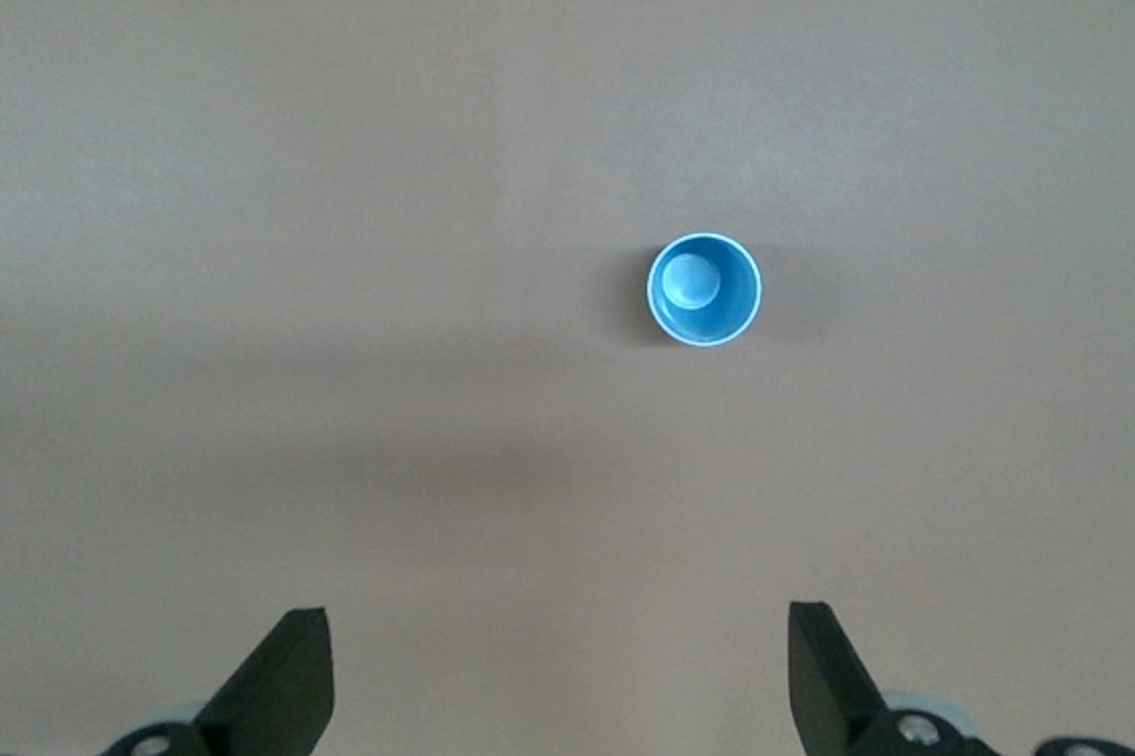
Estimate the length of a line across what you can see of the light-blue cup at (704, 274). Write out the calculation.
Physical size: about 8.3 cm
Edges: (704, 232), (704, 345)
Apparent size = 345 - 232 = 113 px
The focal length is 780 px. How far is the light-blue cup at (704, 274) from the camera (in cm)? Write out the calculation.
Distance from the camera = focal length * physical size / apparent size = 780 * 8.3 / 113 = 57.3 cm
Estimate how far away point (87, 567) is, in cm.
69.6
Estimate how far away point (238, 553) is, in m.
0.691
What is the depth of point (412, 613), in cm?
69.6
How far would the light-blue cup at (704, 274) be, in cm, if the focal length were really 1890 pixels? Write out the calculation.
Distance from the camera = focal length * physical size / apparent size = 1890 * 8.3 / 113 = 138.8 cm
